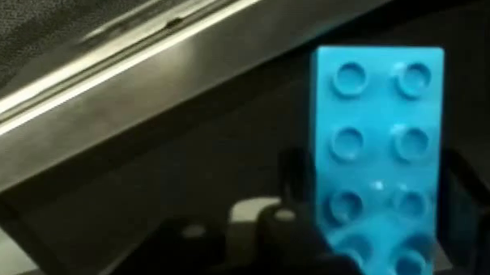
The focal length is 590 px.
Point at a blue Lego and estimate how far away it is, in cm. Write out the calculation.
Location: (377, 83)
Endpoints: (313, 166), (438, 171)
Apparent size = √((438 - 313)² + (171 - 166)²) = 125 px
True size ≈ 3.3 cm
Depth = focal length · true size / apparent size = 590 · 3.3 / 125 = 15.6 cm
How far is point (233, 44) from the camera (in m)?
0.176
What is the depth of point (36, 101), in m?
0.192
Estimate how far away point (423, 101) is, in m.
0.154
